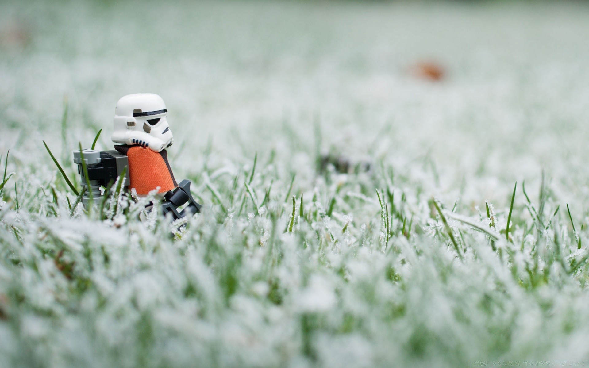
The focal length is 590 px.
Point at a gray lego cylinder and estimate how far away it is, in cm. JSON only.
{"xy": [89, 162], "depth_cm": 12.6}
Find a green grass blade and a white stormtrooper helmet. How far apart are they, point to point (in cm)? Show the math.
Green grass blade: at (86, 176), depth ~ 12.6 cm
White stormtrooper helmet: at (142, 122), depth ~ 12.9 cm
Gap in the image plane ~ 1.6 cm
Depth gap = 12.9 - 12.6 = 0.3 cm
Total distance = sqrt(gap in the image plane**2 + depth gap**2) = sqrt(1.6**2 + 0.3**2) = 1.6 cm
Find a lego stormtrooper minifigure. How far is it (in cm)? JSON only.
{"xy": [140, 155], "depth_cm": 12.9}
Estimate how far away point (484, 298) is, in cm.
11.4
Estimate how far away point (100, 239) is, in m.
0.11
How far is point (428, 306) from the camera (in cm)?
10.6
